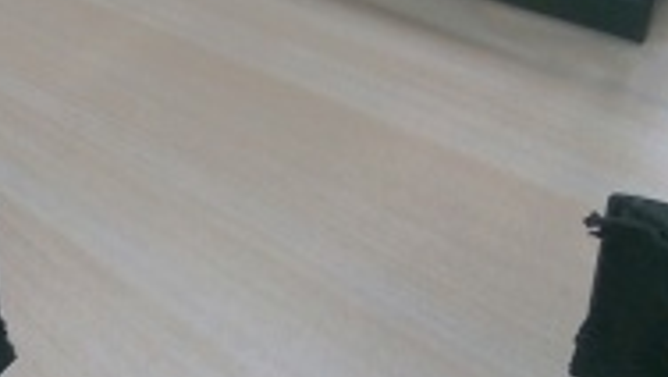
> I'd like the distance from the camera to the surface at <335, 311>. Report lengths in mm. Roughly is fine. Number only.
170
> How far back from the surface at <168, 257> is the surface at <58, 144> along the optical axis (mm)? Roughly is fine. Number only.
32
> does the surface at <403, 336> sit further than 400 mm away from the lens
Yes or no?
no
